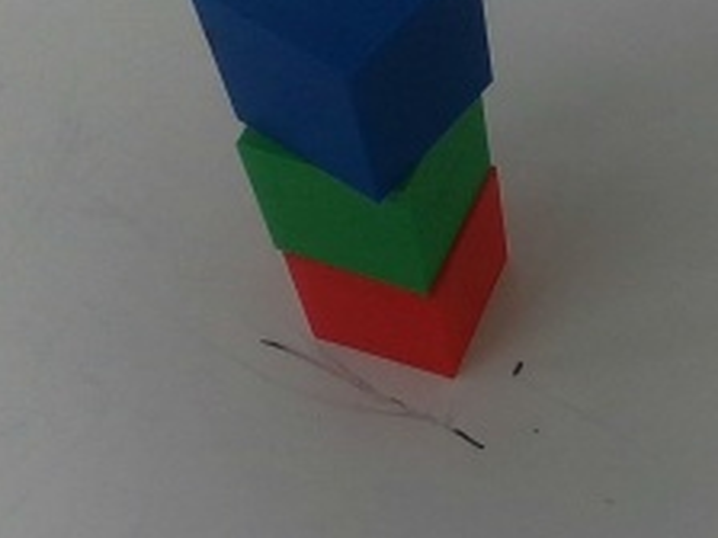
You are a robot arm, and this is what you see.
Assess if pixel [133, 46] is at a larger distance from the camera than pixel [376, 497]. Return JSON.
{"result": true}

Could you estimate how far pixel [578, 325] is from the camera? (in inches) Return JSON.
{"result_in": 18.5}

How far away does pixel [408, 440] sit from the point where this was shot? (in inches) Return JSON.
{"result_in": 17.9}

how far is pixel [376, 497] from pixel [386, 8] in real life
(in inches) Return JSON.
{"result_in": 6.5}

